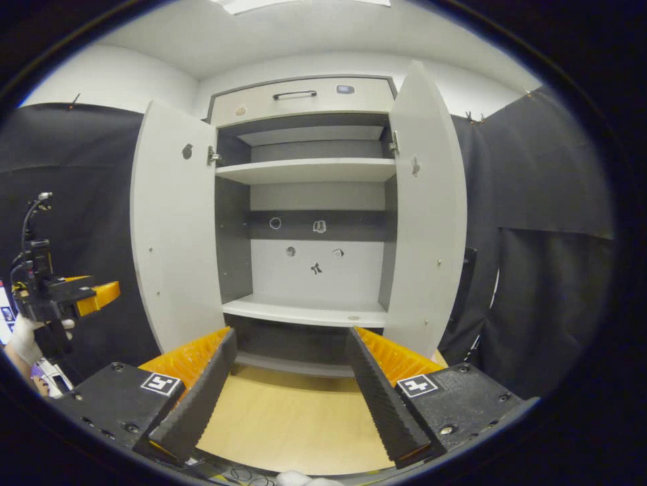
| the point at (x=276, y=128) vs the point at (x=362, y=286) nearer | The point at (x=276, y=128) |
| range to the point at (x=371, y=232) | 86.7 centimetres |
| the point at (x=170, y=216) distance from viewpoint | 37.8 centimetres |
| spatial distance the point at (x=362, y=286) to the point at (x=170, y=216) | 77.7 centimetres |
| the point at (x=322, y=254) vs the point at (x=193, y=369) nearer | The point at (x=193, y=369) |
